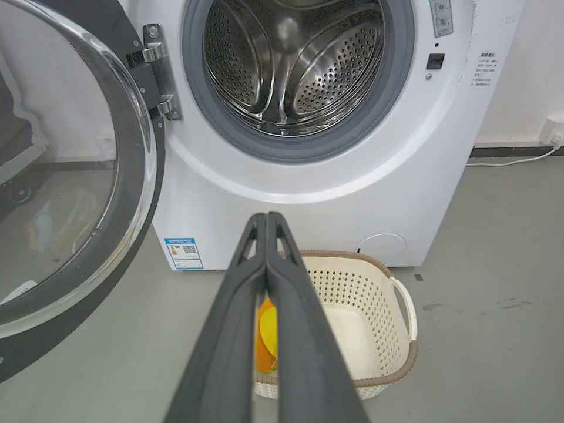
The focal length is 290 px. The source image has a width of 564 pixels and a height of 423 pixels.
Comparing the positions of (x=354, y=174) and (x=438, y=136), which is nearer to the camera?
(x=438, y=136)

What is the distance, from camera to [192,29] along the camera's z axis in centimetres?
38.7

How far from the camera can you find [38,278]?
311 mm

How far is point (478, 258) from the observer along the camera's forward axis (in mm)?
743

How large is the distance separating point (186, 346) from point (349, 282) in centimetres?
36.0

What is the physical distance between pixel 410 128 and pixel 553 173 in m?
0.927

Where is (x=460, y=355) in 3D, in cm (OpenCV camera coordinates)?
(34.5, 28.1, 56.1)

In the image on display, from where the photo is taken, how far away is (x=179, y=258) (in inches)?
26.12

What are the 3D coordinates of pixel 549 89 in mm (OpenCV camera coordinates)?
(899, -410, 940)

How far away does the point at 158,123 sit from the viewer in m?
0.412

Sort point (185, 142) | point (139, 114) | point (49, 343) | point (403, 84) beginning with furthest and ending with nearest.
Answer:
point (185, 142) → point (403, 84) → point (49, 343) → point (139, 114)

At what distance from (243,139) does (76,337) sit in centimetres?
56.4

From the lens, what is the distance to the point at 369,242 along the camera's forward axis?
2.077ft

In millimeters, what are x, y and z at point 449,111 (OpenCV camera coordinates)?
(258, -155, 445)

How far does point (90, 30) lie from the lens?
0.283 meters

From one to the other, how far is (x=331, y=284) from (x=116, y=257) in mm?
431

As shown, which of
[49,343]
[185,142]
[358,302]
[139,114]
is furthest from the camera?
[358,302]

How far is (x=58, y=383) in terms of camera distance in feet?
1.739

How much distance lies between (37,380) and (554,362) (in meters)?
1.012

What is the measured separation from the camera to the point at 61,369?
550 millimetres

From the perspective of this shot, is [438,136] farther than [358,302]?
No

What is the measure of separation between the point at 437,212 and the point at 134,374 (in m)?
0.676

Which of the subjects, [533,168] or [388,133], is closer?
[388,133]
